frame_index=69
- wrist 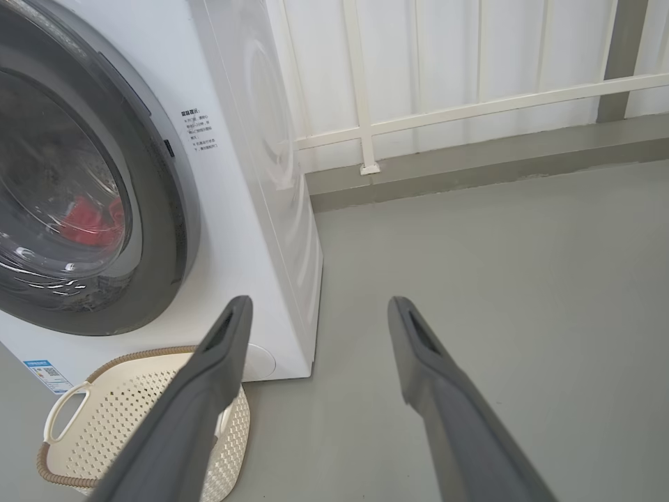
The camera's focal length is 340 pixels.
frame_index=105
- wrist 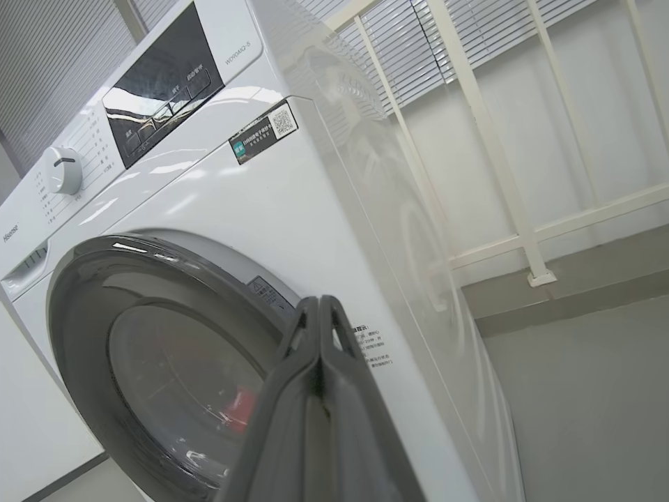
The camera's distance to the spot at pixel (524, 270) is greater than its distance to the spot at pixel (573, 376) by 413 mm.
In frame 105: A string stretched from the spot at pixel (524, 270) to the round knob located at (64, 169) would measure 1252 mm.
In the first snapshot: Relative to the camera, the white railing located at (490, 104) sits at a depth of 1270 mm.
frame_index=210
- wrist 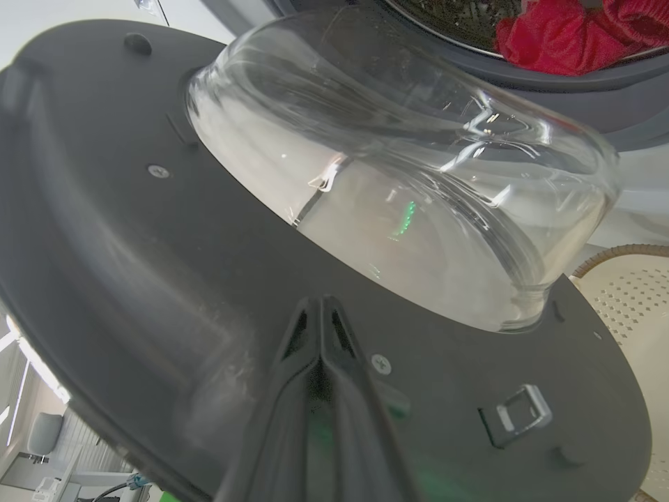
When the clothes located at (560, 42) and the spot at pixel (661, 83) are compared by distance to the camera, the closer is the spot at pixel (661, 83).
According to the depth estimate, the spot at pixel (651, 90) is 244 mm from the camera.
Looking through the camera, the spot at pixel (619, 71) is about 277 mm away.
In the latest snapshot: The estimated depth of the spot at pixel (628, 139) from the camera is 260 mm.
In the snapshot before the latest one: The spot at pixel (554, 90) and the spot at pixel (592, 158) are 226 mm apart.
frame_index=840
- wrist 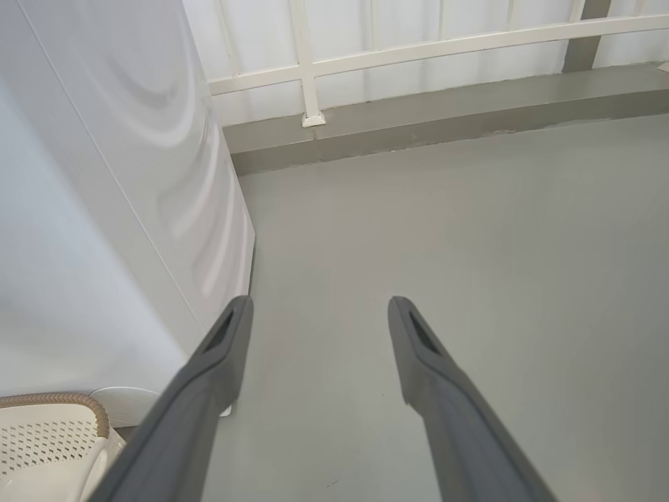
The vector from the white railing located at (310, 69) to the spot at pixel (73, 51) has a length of 887 mm.
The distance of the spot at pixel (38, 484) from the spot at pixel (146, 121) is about 502 mm.
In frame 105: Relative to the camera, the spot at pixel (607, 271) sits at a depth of 971 mm.
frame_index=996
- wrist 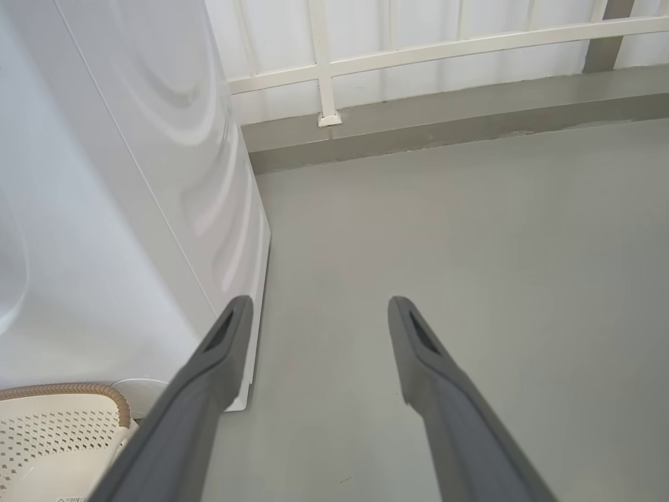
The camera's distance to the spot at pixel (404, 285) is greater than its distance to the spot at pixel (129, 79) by 358 mm.
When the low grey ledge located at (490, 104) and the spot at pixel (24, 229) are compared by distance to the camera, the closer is the spot at pixel (24, 229).
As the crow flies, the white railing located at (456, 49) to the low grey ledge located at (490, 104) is 190 mm.
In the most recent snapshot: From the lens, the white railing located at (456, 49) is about 1065 mm away.
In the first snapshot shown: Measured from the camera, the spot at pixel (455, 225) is 1049 mm away.
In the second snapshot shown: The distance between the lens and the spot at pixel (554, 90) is 1035 mm.
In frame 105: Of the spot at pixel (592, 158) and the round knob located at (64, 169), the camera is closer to the round knob located at (64, 169).
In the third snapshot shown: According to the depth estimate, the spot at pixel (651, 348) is 441 mm from the camera.
